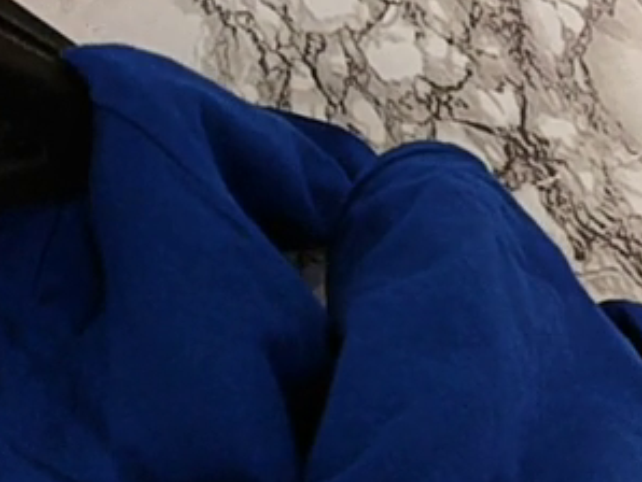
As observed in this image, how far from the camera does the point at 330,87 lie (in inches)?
10.85

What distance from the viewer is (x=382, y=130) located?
267mm

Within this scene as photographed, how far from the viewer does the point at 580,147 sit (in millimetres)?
264

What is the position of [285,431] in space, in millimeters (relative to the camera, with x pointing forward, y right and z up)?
(106, -5, -28)

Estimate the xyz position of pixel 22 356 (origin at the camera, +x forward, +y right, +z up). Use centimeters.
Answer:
(22.1, -9.4, -3.7)

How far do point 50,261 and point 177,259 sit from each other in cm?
13.5

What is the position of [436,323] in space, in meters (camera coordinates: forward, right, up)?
(0.116, 0.018, -0.013)

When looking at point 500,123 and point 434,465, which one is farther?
point 500,123

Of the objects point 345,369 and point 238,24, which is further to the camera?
point 238,24

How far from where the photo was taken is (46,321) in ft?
0.737

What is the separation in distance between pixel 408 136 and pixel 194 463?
185mm

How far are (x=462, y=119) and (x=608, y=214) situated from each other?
0.064m

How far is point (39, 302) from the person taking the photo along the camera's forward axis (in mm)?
227

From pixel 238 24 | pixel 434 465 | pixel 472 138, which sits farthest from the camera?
pixel 238 24

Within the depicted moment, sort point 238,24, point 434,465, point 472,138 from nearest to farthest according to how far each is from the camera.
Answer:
1. point 434,465
2. point 472,138
3. point 238,24

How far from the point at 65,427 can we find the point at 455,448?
147mm

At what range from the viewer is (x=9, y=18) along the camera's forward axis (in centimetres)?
10.4

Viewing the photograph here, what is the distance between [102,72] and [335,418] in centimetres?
6.4

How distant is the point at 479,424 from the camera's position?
0.107 m

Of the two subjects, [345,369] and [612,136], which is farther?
[612,136]

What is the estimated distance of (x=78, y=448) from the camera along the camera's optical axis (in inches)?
8.19

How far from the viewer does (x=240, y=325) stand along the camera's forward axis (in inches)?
4.23

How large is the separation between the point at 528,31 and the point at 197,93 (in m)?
0.210
